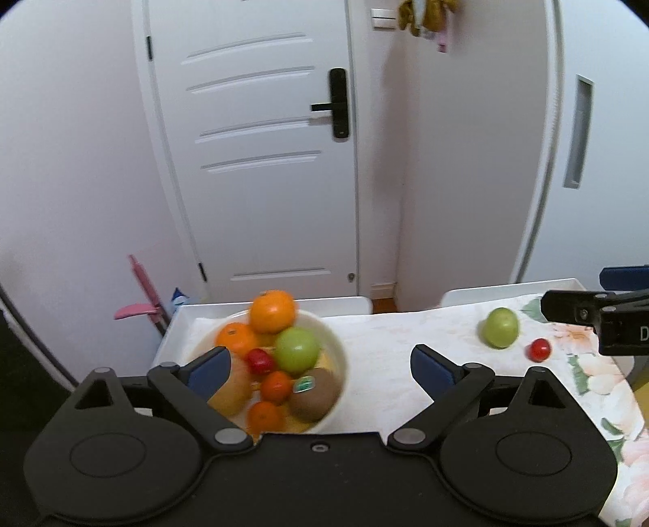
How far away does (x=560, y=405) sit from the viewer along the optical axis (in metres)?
0.063

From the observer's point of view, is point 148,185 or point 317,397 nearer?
point 317,397

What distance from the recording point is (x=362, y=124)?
1.020 m

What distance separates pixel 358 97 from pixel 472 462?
1154mm

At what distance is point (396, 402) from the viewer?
0.309m

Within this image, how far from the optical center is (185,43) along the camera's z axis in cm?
78.5

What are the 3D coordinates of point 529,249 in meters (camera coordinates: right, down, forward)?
(0.378, -0.057, 0.450)

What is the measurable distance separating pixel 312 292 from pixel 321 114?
0.854 m

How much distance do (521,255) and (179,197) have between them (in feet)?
4.097

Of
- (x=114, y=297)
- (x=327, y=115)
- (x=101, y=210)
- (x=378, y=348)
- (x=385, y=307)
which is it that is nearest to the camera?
(x=378, y=348)

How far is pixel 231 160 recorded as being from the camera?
110.0 centimetres

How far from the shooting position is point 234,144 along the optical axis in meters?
1.062

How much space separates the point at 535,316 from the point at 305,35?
3.572 feet

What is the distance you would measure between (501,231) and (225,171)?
1022 mm

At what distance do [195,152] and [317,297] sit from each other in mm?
905

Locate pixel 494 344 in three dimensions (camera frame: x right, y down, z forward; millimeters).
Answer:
(228, 84, 345)

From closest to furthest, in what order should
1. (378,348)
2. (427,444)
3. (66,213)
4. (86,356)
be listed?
(427,444) → (378,348) → (66,213) → (86,356)

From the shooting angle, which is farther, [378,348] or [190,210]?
[190,210]

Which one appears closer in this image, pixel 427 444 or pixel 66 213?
pixel 427 444

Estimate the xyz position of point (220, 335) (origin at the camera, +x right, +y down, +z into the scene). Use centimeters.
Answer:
(-11.9, 6.5, 34.4)

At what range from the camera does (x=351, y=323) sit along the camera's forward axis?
1.335 feet

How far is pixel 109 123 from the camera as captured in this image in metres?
0.719

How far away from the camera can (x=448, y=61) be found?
54.3cm
